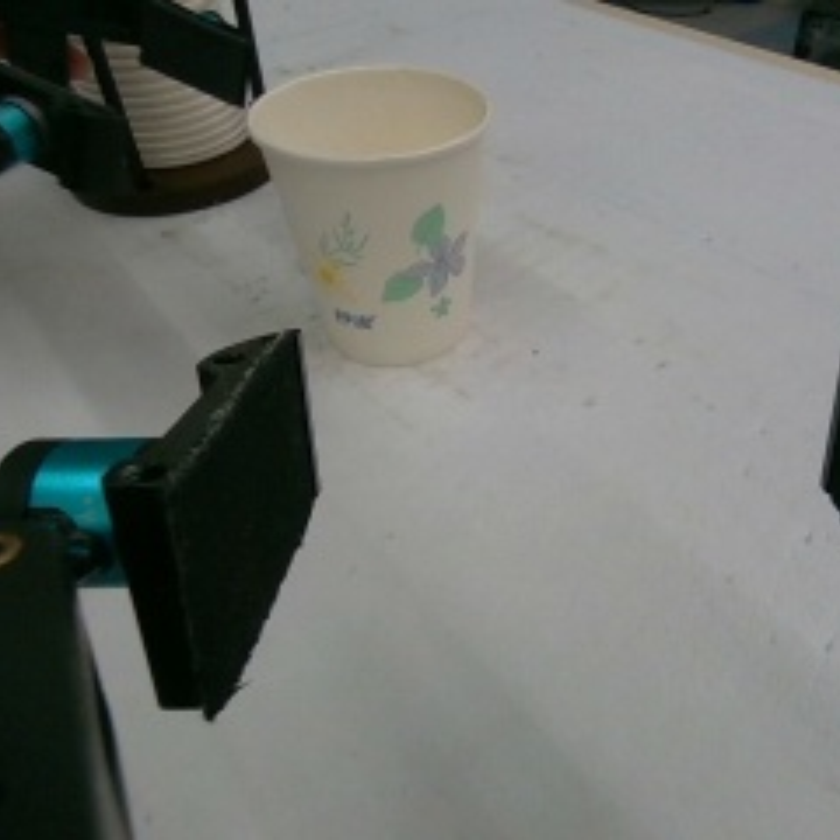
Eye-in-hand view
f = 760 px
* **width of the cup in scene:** 0.06 metres
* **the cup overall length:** 0.10 metres
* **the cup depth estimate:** 0.26 metres
